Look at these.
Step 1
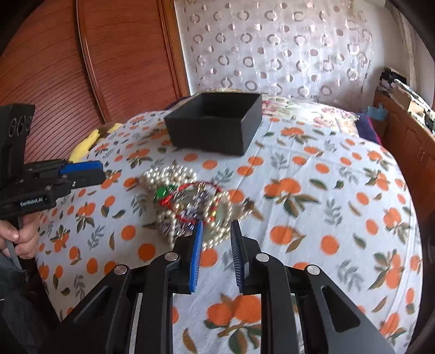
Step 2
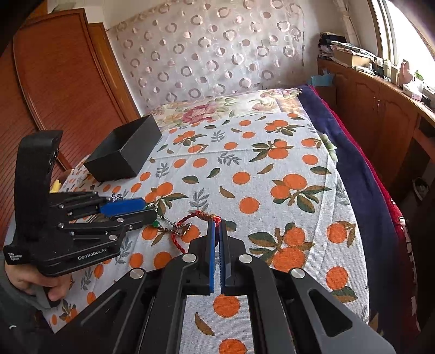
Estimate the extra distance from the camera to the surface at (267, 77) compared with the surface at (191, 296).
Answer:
152.6 cm
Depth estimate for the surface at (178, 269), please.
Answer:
7.1 cm
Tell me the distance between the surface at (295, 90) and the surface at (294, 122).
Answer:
111.5 cm
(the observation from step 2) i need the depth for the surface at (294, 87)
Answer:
109.3 cm
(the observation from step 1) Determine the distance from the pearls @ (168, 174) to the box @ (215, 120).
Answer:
9.1 cm
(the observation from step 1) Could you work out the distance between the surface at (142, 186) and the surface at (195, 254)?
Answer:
16.8 cm
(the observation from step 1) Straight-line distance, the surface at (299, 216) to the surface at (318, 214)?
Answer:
2.3 cm
